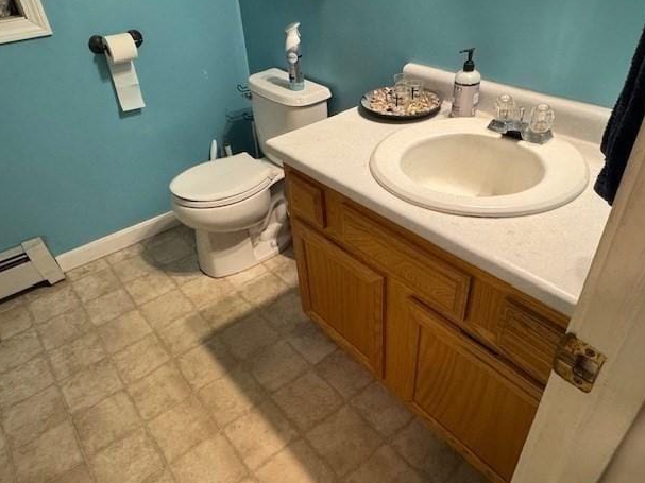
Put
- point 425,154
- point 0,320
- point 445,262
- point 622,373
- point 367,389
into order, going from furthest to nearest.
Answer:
point 0,320 → point 367,389 → point 425,154 → point 445,262 → point 622,373

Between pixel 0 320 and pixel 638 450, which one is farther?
pixel 0 320

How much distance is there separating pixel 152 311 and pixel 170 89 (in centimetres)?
103

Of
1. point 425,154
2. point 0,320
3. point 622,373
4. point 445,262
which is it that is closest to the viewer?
point 622,373

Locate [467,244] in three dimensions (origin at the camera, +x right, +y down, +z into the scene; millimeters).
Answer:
(271, 6, 862)

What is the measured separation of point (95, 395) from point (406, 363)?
1.10 meters

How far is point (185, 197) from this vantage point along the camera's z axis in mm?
1804

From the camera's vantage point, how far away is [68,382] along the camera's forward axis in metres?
1.67

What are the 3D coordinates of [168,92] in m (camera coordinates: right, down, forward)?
(-0.72, -0.70, 2.16)

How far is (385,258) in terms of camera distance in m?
1.11

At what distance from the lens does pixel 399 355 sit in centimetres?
126

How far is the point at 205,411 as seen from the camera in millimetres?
1530

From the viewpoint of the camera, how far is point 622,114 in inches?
19.8

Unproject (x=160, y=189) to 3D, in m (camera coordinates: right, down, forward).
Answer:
(-0.82, -0.26, 2.34)

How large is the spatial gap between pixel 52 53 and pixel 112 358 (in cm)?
121

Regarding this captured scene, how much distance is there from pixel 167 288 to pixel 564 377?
1832 mm

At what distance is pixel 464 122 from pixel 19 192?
5.90 ft

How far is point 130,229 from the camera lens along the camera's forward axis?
2313mm

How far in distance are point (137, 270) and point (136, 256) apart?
0.12 metres

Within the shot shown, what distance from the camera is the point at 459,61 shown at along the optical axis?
1.37 m

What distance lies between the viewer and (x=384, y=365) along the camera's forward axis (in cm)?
135

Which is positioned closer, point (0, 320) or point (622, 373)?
point (622, 373)

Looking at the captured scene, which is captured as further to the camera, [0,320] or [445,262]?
[0,320]
